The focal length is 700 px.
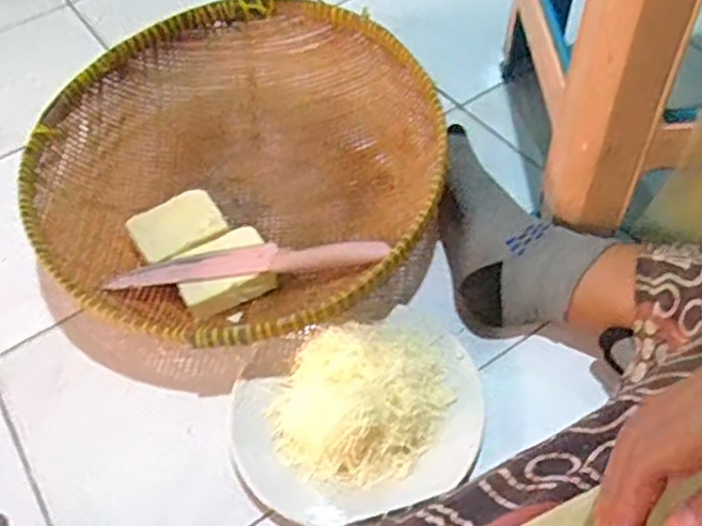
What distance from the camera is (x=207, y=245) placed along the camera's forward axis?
2.388 ft

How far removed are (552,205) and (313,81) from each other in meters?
0.34

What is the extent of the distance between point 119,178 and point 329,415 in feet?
1.34

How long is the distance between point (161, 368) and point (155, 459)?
93mm

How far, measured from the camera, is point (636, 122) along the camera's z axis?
0.60 m

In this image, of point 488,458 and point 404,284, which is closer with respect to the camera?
point 488,458

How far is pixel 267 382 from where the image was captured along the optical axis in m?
0.64

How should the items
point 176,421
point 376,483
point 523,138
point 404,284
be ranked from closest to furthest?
point 376,483
point 176,421
point 404,284
point 523,138

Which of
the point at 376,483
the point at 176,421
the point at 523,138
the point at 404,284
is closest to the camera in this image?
the point at 376,483

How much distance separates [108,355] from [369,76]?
42.8 cm

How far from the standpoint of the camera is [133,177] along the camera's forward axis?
82.7 centimetres

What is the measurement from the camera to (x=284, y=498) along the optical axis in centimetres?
56.6

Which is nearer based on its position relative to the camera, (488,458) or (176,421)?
(488,458)

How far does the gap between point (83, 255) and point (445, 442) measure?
42.8 cm

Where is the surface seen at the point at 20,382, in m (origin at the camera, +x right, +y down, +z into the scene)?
(-0.321, 0.117, 0.682)

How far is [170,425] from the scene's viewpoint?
64.1cm

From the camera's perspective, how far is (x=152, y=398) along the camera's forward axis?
2.163 feet

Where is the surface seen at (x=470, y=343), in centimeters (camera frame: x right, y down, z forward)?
(11.3, 7.6, 65.4)

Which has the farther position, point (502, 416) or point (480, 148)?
point (480, 148)

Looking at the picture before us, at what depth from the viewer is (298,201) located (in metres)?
0.81

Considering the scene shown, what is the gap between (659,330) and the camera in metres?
0.55

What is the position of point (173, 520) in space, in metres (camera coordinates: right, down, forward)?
(-0.150, 0.218, 0.588)

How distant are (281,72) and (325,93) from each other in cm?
6.7
